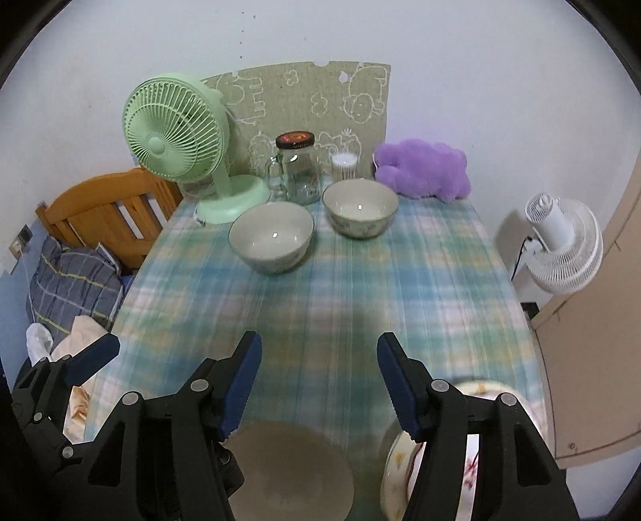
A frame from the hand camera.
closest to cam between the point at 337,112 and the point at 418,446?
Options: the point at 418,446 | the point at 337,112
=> the point at 418,446
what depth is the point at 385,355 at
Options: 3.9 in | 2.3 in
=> 3.9 in
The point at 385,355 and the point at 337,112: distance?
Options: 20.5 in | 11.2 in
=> 20.5 in
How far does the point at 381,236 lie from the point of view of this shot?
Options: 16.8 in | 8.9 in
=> 16.8 in
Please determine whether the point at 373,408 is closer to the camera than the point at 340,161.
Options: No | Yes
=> Yes
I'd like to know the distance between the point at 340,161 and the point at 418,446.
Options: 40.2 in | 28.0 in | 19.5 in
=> 19.5 in
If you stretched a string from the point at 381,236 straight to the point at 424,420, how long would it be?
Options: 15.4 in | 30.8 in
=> 15.4 in
